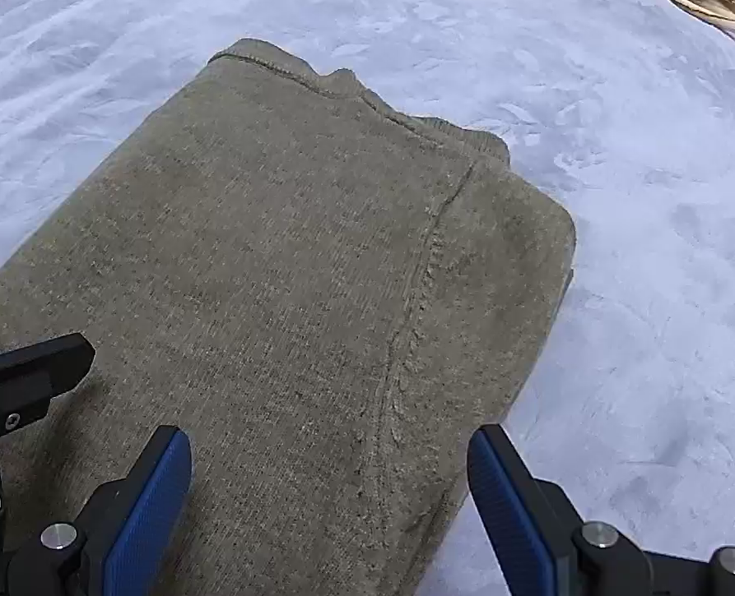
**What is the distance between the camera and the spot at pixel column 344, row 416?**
15.1 cm

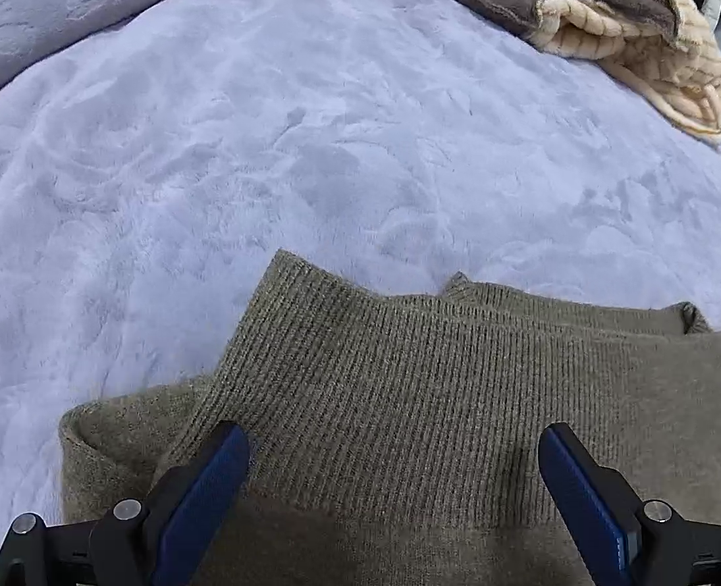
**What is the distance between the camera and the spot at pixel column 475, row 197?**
16.9 cm

